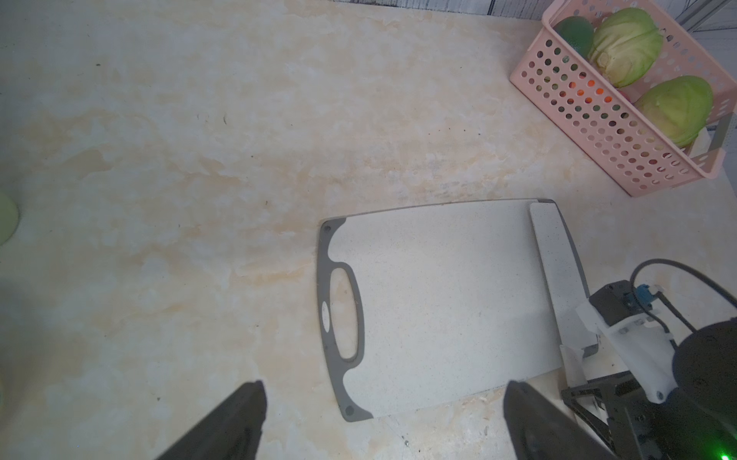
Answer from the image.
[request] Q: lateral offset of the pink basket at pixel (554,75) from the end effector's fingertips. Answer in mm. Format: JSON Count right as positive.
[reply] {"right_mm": 247}
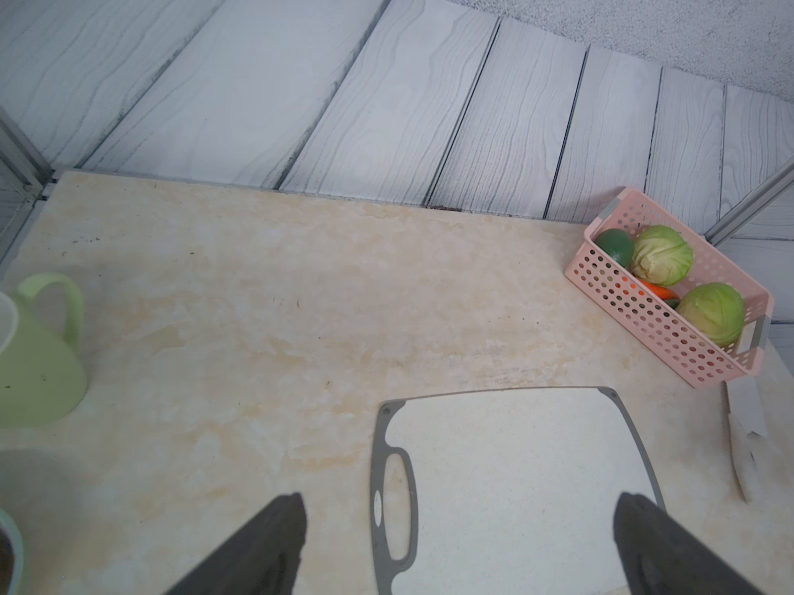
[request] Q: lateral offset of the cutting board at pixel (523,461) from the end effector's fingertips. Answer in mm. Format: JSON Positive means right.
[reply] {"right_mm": 89}
